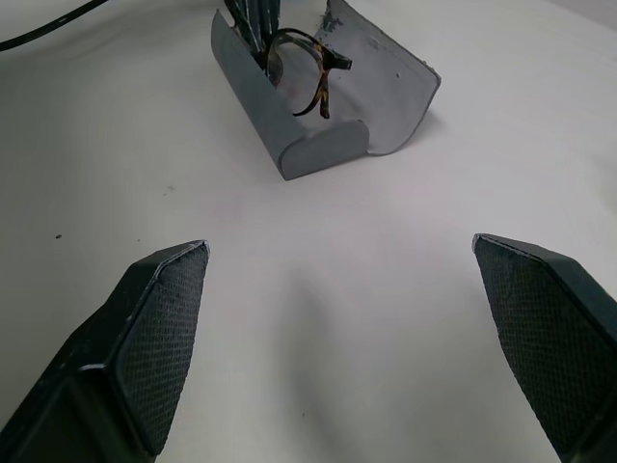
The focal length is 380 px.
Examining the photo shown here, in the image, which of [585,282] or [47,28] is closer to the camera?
[585,282]

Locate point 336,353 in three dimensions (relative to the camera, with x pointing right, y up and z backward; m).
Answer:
(0.014, -0.052, -0.159)

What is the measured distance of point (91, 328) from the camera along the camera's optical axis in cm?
6.0

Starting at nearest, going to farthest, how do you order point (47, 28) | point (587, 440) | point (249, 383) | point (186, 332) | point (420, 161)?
point (587, 440) → point (186, 332) → point (249, 383) → point (420, 161) → point (47, 28)

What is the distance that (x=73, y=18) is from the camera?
0.329 meters

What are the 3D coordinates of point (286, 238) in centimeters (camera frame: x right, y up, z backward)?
(-0.9, -0.4, -19.7)

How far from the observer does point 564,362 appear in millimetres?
66

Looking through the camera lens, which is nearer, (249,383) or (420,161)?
(249,383)

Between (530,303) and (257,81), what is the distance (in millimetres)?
206

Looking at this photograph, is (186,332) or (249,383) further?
(249,383)

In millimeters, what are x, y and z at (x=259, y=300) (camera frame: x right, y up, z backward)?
(-20, -32, -173)

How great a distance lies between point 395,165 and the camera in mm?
239

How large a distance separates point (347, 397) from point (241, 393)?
41 millimetres

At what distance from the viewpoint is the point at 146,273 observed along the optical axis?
0.234 ft

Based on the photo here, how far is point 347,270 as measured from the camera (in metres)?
0.185

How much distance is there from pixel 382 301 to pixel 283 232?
61 millimetres

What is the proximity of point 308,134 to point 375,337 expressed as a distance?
0.110 m

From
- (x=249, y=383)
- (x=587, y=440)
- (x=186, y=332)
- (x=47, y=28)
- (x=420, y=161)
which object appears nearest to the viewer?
(x=587, y=440)

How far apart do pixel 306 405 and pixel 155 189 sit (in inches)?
5.59

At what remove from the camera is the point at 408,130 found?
24.8 cm

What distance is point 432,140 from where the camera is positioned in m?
0.256

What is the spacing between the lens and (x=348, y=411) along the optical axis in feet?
0.475
